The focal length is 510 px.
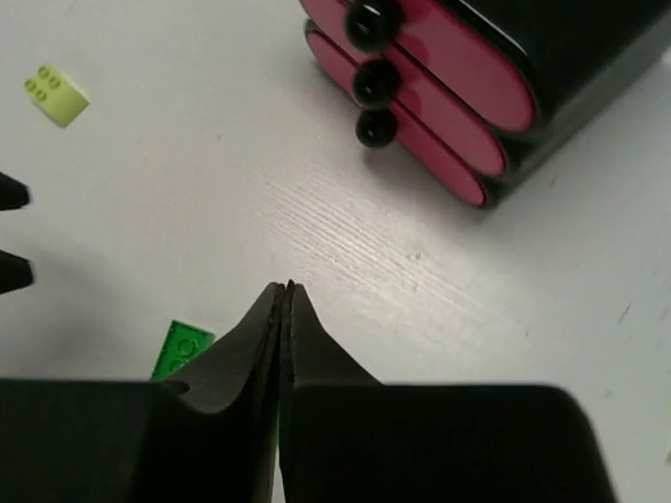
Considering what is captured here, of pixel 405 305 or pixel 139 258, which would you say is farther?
pixel 139 258

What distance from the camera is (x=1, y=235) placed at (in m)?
0.415

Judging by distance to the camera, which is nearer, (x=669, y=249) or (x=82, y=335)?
(x=669, y=249)

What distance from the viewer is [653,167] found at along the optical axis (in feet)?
1.232

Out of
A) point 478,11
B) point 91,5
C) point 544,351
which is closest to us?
point 478,11

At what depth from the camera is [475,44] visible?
0.223 meters

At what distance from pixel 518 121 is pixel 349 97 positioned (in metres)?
0.199

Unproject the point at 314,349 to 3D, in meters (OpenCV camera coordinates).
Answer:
(-0.004, 0.019, 0.097)

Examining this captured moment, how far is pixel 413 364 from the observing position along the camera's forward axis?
361mm

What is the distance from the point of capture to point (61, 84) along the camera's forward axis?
0.420 metres

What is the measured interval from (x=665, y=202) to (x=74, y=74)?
493 mm

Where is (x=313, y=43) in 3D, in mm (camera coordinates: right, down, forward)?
(-17, -159, 383)

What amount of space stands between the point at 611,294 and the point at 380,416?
0.376 m

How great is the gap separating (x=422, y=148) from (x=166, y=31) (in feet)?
0.853

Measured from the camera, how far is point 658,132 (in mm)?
381

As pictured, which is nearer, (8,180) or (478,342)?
(8,180)

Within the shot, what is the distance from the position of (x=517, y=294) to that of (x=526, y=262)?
0.080ft

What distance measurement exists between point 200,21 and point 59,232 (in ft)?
0.729

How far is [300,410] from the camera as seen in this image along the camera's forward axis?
3.5 cm

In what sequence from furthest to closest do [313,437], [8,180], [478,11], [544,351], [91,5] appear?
[91,5], [544,351], [8,180], [478,11], [313,437]

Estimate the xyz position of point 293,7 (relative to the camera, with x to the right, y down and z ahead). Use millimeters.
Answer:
(-36, -214, 436)

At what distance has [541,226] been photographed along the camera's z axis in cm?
37.4

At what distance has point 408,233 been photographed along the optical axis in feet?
1.253
